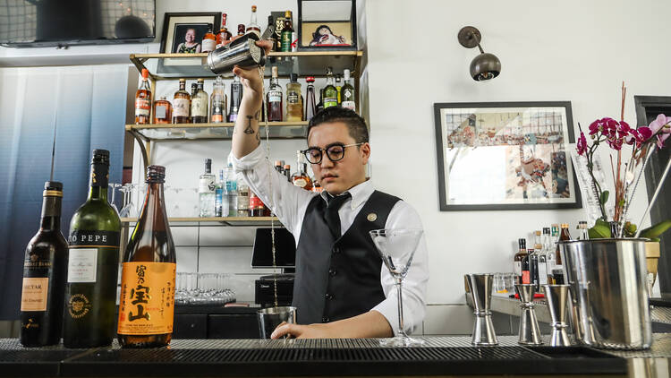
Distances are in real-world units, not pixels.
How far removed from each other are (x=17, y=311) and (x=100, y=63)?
1.53 meters

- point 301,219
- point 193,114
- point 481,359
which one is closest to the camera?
point 481,359

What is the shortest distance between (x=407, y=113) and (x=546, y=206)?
2.80ft

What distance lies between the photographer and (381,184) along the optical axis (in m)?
2.34

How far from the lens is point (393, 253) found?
74cm

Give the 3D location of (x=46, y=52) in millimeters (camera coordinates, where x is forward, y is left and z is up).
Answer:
(2859, 1816, 856)

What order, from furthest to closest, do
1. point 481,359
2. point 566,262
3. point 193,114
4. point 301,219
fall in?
point 193,114 → point 301,219 → point 566,262 → point 481,359

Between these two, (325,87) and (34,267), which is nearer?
(34,267)

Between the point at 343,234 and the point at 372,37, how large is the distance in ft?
4.83

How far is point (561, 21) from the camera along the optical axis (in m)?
2.53

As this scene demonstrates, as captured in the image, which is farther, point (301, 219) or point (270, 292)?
point (270, 292)

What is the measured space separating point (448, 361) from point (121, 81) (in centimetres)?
284

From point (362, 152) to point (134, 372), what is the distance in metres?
1.11

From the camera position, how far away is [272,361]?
1.51ft

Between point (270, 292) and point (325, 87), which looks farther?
point (325, 87)

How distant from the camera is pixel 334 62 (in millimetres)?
2498

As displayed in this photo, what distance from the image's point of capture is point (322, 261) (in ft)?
4.54

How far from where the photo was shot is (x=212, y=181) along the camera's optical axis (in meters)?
2.37

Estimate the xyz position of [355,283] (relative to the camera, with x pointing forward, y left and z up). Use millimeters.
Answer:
(1346, -59, -279)

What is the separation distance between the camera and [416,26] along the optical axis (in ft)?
8.23

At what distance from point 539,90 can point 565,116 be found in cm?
19

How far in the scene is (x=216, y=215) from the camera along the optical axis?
228 cm

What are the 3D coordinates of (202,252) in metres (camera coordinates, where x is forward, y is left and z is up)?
(2.53, 0.74, -0.35)
